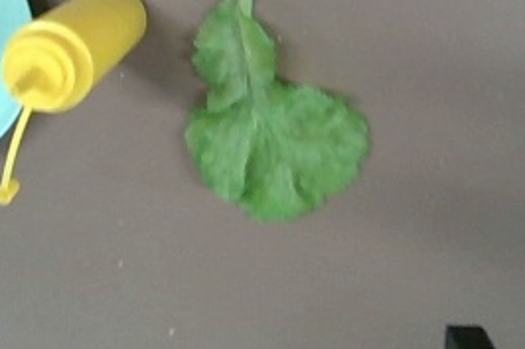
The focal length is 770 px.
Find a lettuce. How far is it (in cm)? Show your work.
Position in the image: (269, 127)
Edge pixels: (193, 42), (326, 198)
Size in pixels = √((326 - 193)² + (198 - 42)²) = 205 px
True size ≈ 14.5 cm
Depth = focal length × true size / size in pixels = 770 × 14.5 / 205 = 54.5 cm
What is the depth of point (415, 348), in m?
0.574
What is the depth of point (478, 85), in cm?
51.9
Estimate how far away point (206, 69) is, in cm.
52.0
